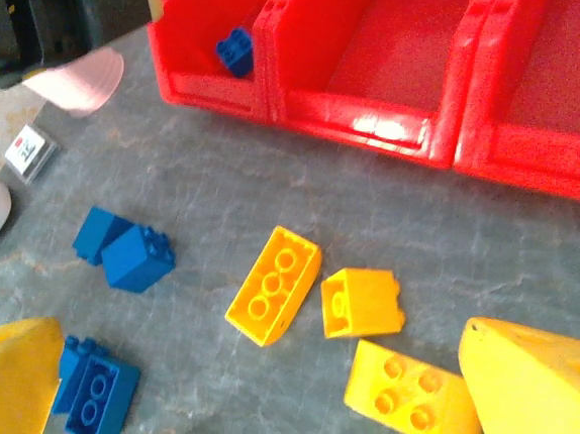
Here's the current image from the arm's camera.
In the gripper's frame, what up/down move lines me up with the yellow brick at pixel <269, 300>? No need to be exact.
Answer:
It's 9cm down.
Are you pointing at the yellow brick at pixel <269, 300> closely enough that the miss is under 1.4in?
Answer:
No
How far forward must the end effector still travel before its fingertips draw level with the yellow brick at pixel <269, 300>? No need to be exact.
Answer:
I'd say 11cm.
